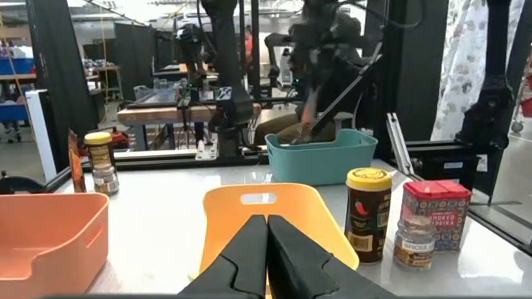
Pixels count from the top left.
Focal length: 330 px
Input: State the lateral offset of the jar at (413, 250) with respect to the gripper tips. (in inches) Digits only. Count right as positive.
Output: 7.3
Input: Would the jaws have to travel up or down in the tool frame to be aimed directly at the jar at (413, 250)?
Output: down
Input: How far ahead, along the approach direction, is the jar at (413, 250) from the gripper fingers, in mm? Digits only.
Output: 218
